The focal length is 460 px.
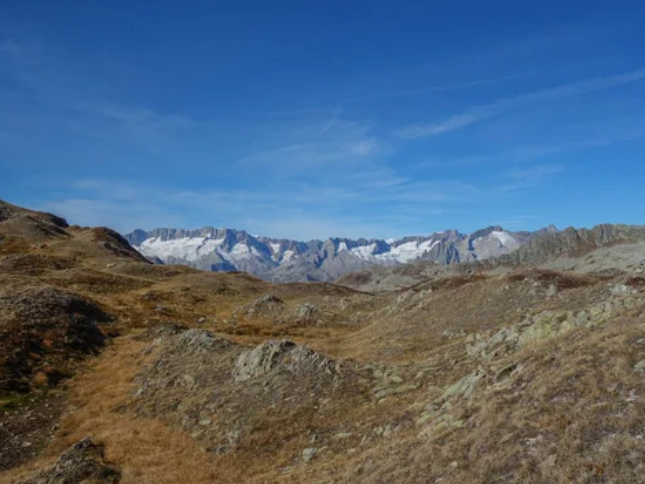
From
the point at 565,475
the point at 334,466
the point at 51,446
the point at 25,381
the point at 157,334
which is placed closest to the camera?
the point at 565,475

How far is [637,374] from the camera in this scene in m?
16.1

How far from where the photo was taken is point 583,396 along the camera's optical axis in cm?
1611

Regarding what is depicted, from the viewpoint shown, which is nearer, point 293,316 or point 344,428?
point 344,428

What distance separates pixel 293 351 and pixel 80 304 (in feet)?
122

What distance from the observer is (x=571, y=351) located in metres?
20.0

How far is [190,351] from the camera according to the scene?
41.8 metres

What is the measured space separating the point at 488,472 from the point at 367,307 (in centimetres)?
6577

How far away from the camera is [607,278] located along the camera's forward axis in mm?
51233

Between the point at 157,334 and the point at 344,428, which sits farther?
the point at 157,334

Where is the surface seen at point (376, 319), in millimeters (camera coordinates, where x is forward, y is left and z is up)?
(68807, -7971, -11601)

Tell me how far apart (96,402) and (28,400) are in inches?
184

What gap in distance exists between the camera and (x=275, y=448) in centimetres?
2415

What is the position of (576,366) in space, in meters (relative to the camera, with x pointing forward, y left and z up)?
(18.08, -9.92, -4.86)

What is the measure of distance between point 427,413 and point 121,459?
16274 mm

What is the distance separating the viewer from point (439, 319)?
4980cm

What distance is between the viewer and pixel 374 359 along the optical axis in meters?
37.6

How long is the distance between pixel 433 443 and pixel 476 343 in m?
16.8

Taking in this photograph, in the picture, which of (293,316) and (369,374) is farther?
(293,316)

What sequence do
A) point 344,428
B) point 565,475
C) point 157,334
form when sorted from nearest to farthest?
point 565,475, point 344,428, point 157,334

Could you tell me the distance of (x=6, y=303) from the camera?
50299mm

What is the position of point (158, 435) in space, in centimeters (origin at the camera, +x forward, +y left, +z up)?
(2831, 998, -1180)

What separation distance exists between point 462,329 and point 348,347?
40.3 ft
